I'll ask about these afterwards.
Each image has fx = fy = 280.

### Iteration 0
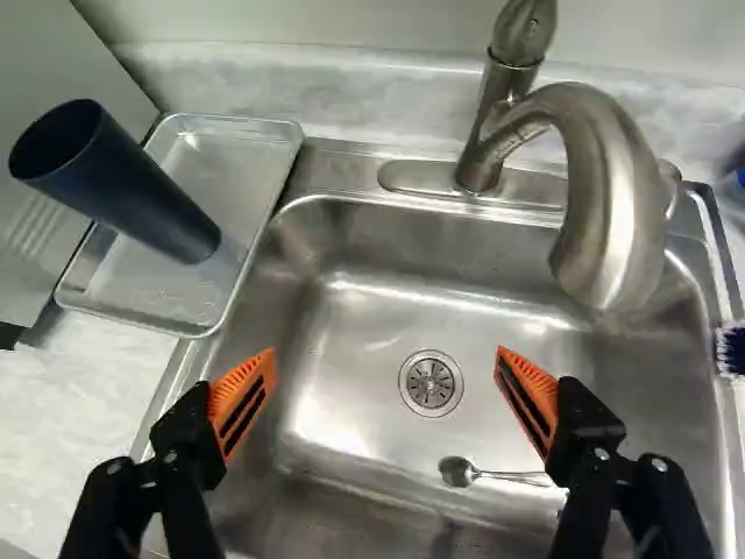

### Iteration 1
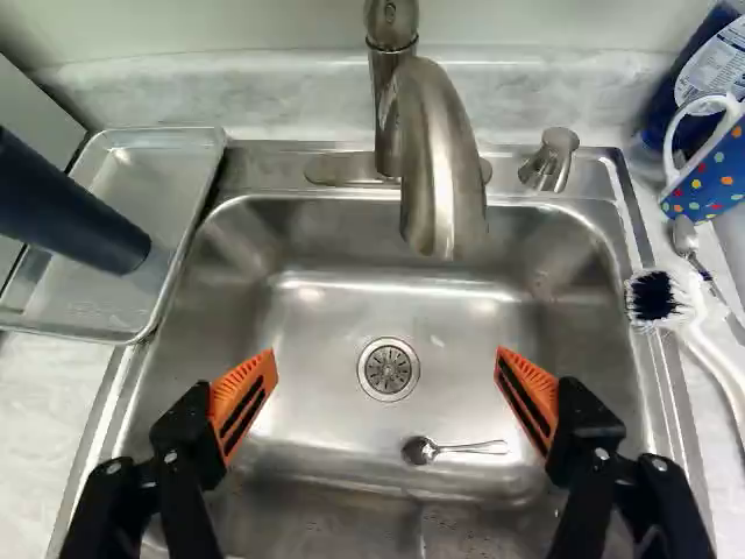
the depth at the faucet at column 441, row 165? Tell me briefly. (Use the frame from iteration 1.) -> It's 145 millimeters away.
